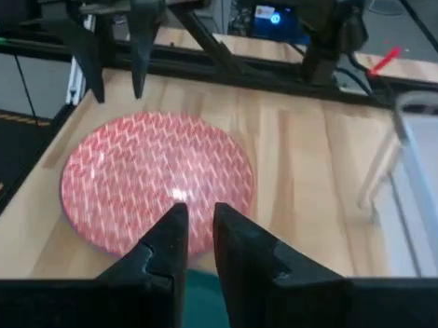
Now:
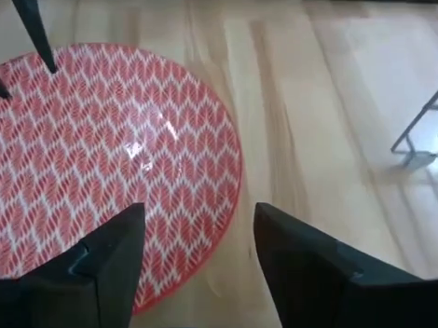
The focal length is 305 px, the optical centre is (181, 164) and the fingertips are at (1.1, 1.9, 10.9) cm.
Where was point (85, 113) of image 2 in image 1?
[162, 152]
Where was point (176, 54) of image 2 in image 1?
[224, 124]
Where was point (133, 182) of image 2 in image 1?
[185, 195]
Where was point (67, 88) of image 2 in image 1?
[153, 136]
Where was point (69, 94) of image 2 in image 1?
[154, 140]
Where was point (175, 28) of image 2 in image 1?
[226, 108]
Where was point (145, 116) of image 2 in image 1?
[198, 160]
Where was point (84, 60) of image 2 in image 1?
[166, 121]
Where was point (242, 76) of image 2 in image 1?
[266, 143]
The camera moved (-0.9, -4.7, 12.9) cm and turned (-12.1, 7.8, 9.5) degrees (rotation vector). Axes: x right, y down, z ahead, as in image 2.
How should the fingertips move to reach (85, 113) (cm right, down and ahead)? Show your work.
Same point in image 1: (162, 152)
Lens distortion: small
Without the rotation = (162, 152) rotated by (12.1, -7.8, -9.5) degrees = (111, 92)
Disparity in x = 111 - 85 = 26 px
Pixels from centre = 111 - 181 = -70 px
Depth = (focal length · move right - pixels from centre · move ahead) / disparity = (305 · (-0.9) - (-70) · 12.9) / 26 = (-274.5 - (-903)) / 26 = 628.5 / 26 = 24.2 cm
Right of the camera = (x - centre x) · depth / focal length = (85 - 181) · 24.2 / 305 = -7.6 cm
Down from the camera = (y - centre y) · depth / focal length = (113 - 164) · 24.2 / 305 = -4.0 cm
From the fingertips = (right, down, depth) - fingertips = (-7.6, -4.0, 24.2) - (1.1, 1.9, 10.9) = (-8.7, -5.9, 13.3) cm
Would the fingertips close on that exact spot? no
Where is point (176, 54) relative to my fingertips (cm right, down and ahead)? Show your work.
Same point in image 1: (224, 124)
Lens distortion: small
Without the rotation = (224, 124) rotated by (12.1, -7.8, -9.5) degrees = (170, 53)
Disparity in x = 170 - 176 = -6 px, too small to triangulate
Estimated depth ≈ 28.7 cm
Right of the camera = (x - centre x) · depth / focal length = (176 - 181) · 28.7 / 305 = -0.5 cm
Down from the camera = (y - centre y) · depth / focal length = (54 - 164) · 28.7 / 305 = -10.4 cm
From the fingertips = (right, down, depth) - fingertips = (-0.5, -10.4, 28.7) - (1.1, 1.9, 10.9) = (-1.6, -12.3, 17.8) cm
Would the fingertips close on that exact spot? no
